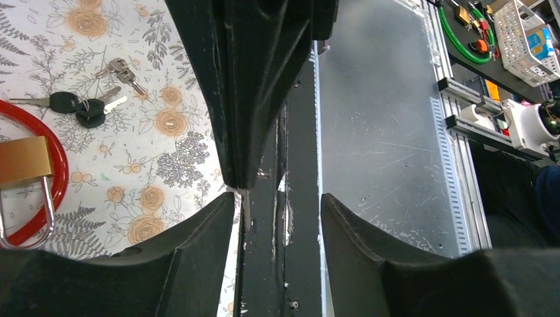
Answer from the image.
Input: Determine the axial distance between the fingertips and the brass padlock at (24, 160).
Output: Depth-wise, along the approach, the brass padlock at (24, 160) lies in front of the fingers by 10.0 cm.
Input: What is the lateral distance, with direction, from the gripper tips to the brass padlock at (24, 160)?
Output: For the fingers to line up with the brass padlock at (24, 160), the hand should shift 25.6 cm left.
